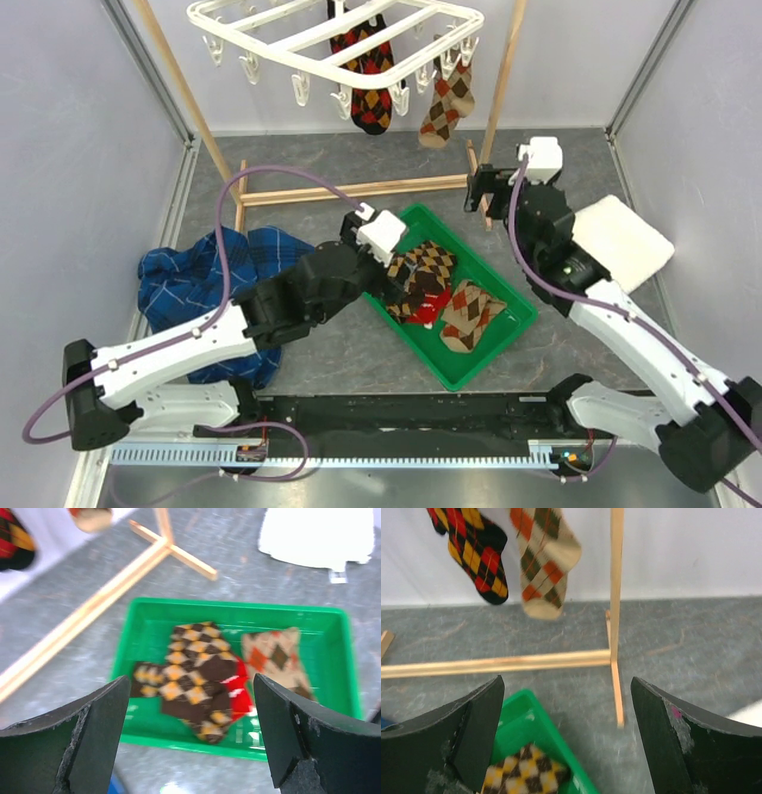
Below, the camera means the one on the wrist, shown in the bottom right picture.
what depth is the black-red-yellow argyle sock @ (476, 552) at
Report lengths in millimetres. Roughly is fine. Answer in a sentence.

The black-red-yellow argyle sock @ (476, 552) appears at a camera distance of 416 millimetres.

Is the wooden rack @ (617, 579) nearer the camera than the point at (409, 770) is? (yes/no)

No

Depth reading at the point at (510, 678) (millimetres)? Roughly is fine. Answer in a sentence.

In this image, the depth of the point at (510, 678) is roughly 508 millimetres.

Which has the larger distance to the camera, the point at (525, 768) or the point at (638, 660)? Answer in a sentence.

Comparing how far the point at (525, 768) and the point at (638, 660) are from the camera, the farther is the point at (638, 660).

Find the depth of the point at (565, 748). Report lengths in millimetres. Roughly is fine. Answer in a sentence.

By my estimate, the point at (565, 748) is 350 millimetres from the camera.

